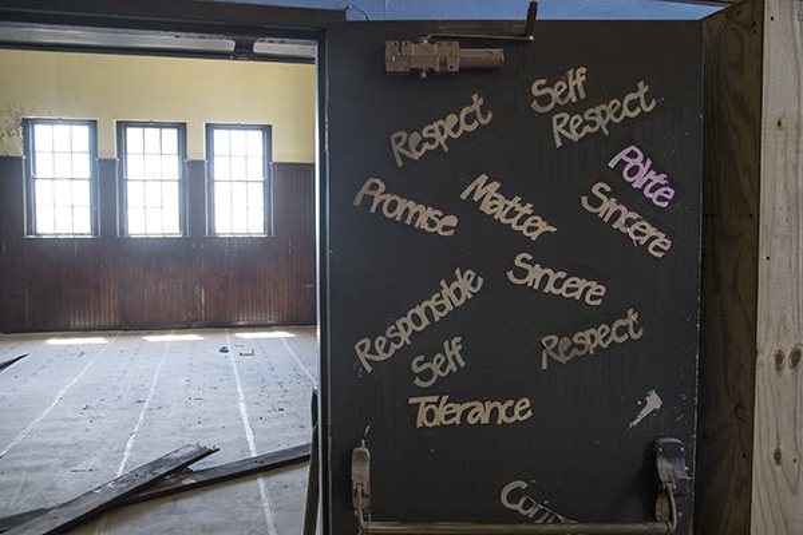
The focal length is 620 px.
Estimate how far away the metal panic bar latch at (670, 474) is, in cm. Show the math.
Opposite edges: (669, 437), (669, 520)
Actual size ≈ 21.9 cm
Size in the image = 520 - 437 = 83 px
Distance = focal length · actual size / size in the image = 620 · 21.9 / 83 = 163.6 cm
